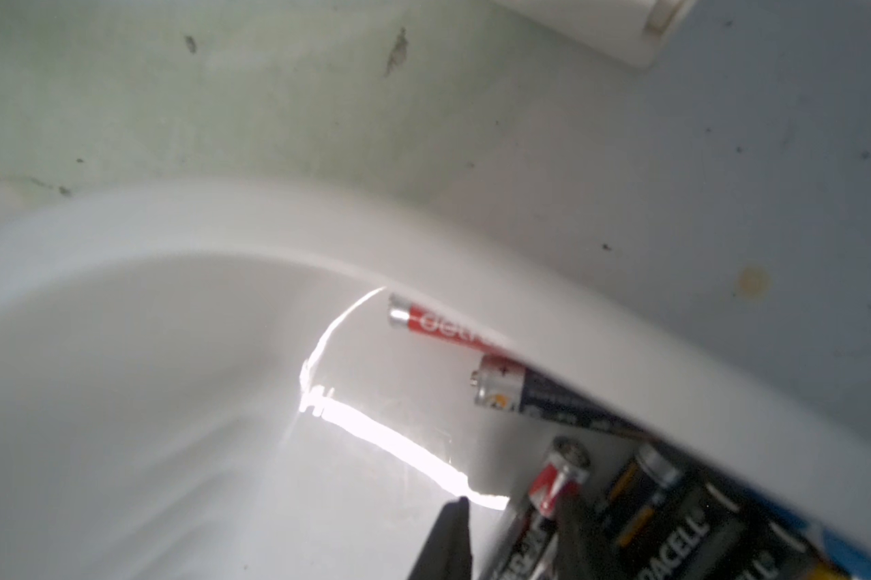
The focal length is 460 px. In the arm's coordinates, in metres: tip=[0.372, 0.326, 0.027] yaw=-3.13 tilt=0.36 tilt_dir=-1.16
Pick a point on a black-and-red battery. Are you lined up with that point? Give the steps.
Black-and-red battery: at (506, 570)
Going straight down, the gripper lands at: (506, 487)
Offset right in the picture ≈ 0.001 m
Offset up in the picture ≈ -0.016 m
Picture right, in the arm's axes = (cos(yaw), sin(yaw)) = (cos(-3.13), sin(-3.13)) = (-1.000, -0.012)
Picture up, in the arm's axes = (-sin(yaw), cos(yaw)) = (0.012, -1.000)
Move = offset right * picture right + offset up * picture up = 0.001 * (-1.000, -0.012) + (-0.016) * (0.012, -1.000) = (-0.001, 0.016) m
Target = tip + move = (0.372, 0.326) + (-0.001, 0.016) = (0.371, 0.342) m
Distance to move = sqrt((-0.001)^2 + 0.016^2) = 0.016 m
Lined up (within 0.02 m)? 0.016 < 0.02, so yes
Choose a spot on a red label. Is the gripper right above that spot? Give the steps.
Red label: at (443, 322)
Going straight down, the gripper lands at: (506, 487)
Offset right in the picture ≈ -0.015 m
Offset up in the picture ≈ 0.035 m
Picture right, in the arm's axes = (cos(yaw), sin(yaw)) = (cos(-3.13), sin(-3.13)) = (-1.000, -0.012)
Picture up, in the arm's axes = (-sin(yaw), cos(yaw)) = (0.012, -1.000)
Move = offset right * picture right + offset up * picture up = -0.015 * (-1.000, -0.012) + 0.035 * (0.012, -1.000) = (0.015, -0.035) m
Target = tip + move = (0.372, 0.326) + (0.015, -0.035) = (0.387, 0.291) m
Distance to move = sqrt(0.015^2 + (-0.035)^2) = 0.038 m
Lined up (within 0.02 m)? 0.038 >= 0.02, so no
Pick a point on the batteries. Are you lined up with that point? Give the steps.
Batteries: at (558, 392)
Going straight down, the gripper lands at: (506, 487)
Offset right in the picture ≈ 0.011 m
Offset up in the picture ≈ 0.023 m
Picture right, in the arm's axes = (cos(yaw), sin(yaw)) = (cos(-3.13), sin(-3.13)) = (-1.000, -0.012)
Picture up, in the arm's axes = (-sin(yaw), cos(yaw)) = (0.012, -1.000)
Move = offset right * picture right + offset up * picture up = 0.011 * (-1.000, -0.012) + 0.023 * (0.012, -1.000) = (-0.011, -0.023) m
Target = tip + move = (0.372, 0.326) + (-0.011, -0.023) = (0.361, 0.303) m
Distance to move = sqrt((-0.011)^2 + (-0.023)^2) = 0.025 m
Lined up (within 0.02 m)? 0.025 >= 0.02, so no
